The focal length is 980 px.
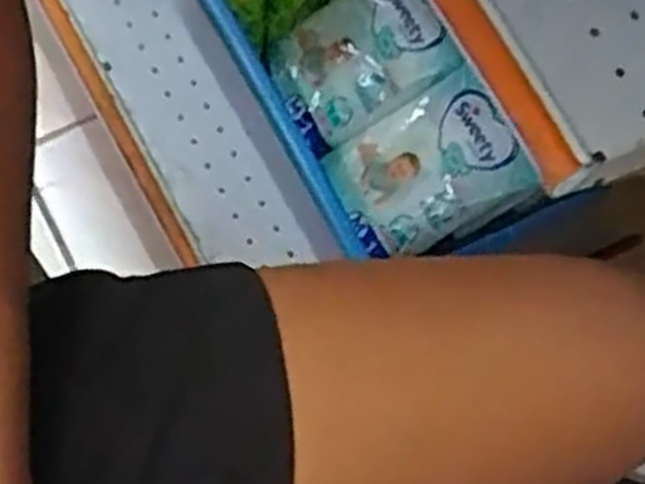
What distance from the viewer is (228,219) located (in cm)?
79.8

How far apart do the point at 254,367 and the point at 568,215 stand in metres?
0.384

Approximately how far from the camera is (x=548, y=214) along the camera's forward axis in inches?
28.48

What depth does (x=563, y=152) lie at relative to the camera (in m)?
0.497

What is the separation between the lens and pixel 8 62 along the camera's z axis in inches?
14.37

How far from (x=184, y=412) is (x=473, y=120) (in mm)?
434

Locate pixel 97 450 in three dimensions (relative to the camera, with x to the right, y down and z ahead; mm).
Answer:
(-88, 81, 366)

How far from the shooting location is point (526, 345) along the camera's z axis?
424 mm

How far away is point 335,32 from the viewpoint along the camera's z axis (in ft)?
2.611

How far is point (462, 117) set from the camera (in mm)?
756

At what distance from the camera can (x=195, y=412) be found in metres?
0.384

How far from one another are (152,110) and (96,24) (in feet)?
0.302

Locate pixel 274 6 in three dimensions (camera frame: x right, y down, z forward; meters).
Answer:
(-0.040, -0.182, 0.770)

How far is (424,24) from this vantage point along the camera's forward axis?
76.0cm

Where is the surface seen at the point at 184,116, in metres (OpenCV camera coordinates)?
(-0.119, -0.105, 0.818)
